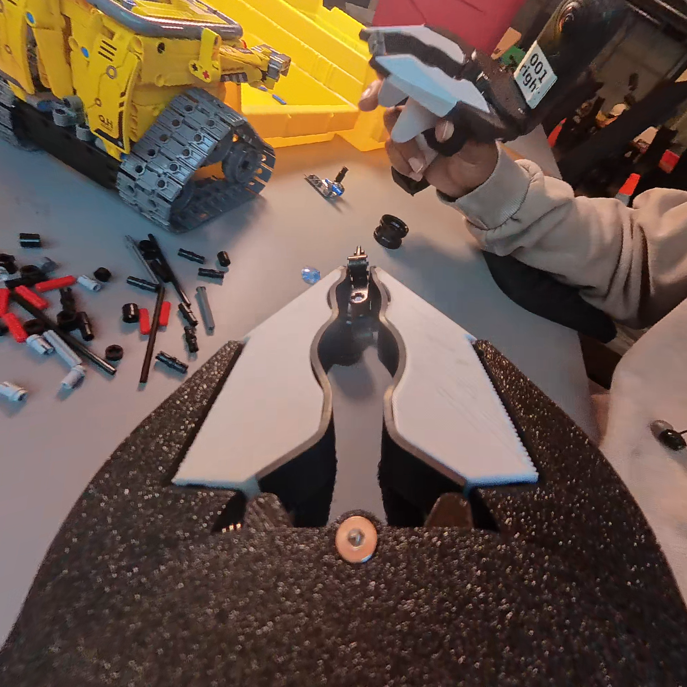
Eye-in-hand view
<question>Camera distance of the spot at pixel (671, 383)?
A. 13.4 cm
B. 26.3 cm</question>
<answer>B. 26.3 cm</answer>
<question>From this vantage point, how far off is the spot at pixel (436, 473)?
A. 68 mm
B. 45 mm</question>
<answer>A. 68 mm</answer>
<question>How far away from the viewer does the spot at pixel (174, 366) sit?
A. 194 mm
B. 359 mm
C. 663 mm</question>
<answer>A. 194 mm</answer>
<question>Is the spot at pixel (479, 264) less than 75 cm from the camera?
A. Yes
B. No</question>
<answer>A. Yes</answer>
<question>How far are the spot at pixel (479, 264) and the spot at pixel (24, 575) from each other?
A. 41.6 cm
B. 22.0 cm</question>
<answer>A. 41.6 cm</answer>
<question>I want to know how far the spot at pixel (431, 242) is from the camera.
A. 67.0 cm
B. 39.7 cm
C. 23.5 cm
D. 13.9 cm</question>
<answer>B. 39.7 cm</answer>
